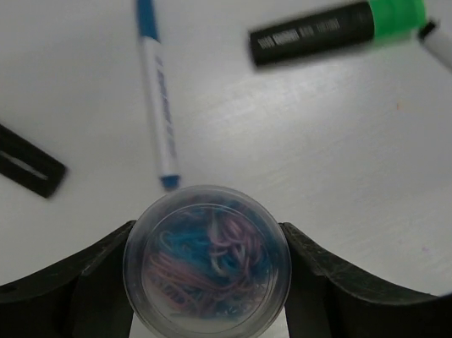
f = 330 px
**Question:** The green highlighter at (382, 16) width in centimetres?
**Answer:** 2.4 centimeters

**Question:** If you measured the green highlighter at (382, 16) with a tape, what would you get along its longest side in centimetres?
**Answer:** 10.7 centimeters

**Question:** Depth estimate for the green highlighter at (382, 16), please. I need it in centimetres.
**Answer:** 19.7 centimeters

